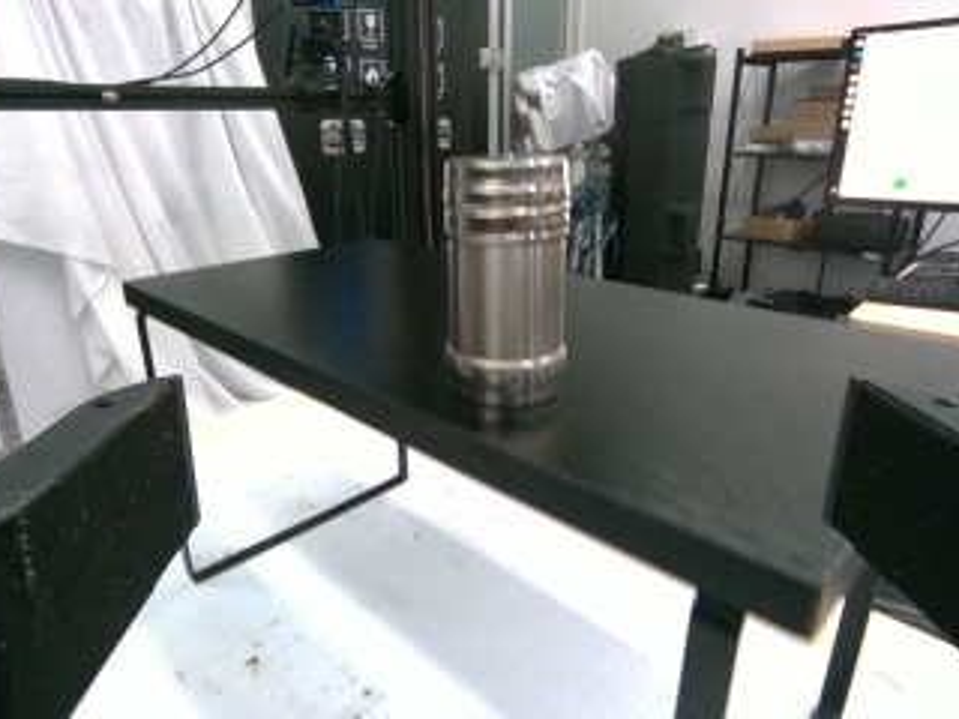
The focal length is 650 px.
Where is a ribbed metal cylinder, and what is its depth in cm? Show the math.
Pixel: (504, 280)
Edges: (451, 292), (564, 292)
Size in pixels = 564 − 451 = 113 px
True size ≈ 3.7 cm
Distance from the camera = focal length × true size / size in pixels = 650 × 3.7 / 113 = 21.3 cm
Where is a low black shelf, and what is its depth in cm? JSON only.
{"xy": [714, 405], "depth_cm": 21.7}
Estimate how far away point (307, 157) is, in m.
2.09
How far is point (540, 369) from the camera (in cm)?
21.5
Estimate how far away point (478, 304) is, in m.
0.21
